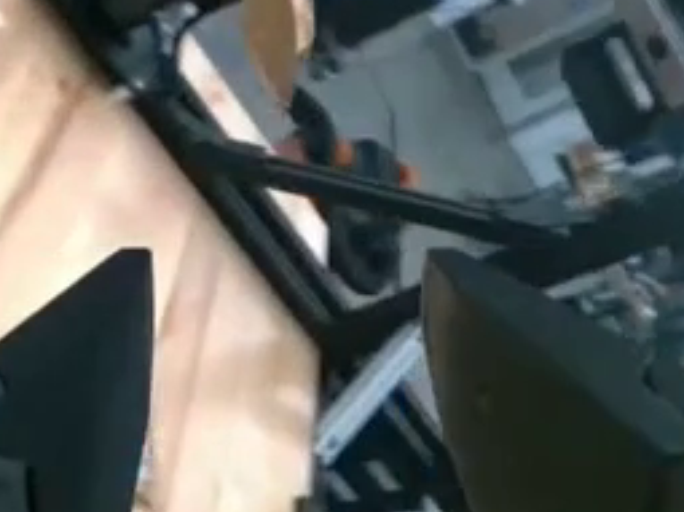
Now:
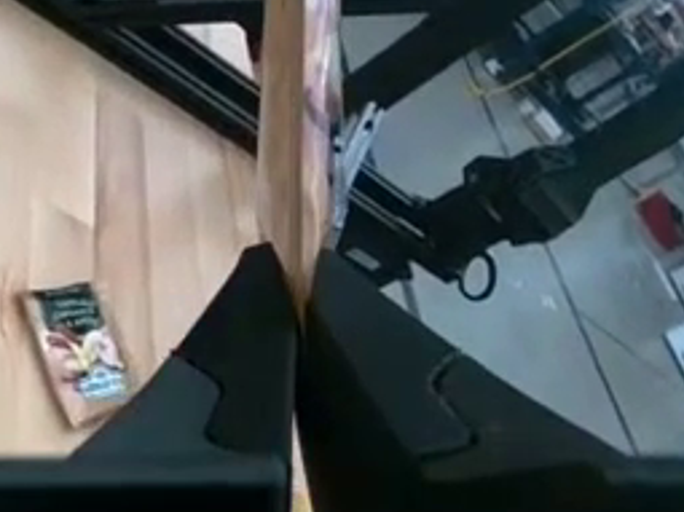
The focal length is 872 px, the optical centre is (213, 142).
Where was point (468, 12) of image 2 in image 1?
[538, 257]
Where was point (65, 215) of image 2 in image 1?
hidden
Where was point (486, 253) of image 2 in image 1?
out of view
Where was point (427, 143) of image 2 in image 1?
hidden
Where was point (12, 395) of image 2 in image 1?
hidden
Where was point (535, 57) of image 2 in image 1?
hidden
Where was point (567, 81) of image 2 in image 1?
hidden
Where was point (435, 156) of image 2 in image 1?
hidden
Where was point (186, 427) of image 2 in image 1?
on the gripper
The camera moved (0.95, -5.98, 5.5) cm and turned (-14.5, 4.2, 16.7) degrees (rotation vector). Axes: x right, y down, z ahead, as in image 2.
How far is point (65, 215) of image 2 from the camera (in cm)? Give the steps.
Same point in image 1: hidden, so can't triangulate
Depth ≈ 51.6 cm
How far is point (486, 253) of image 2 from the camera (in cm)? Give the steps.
Same point in image 1: out of view, so can't triangulate
Depth ≈ 89.1 cm
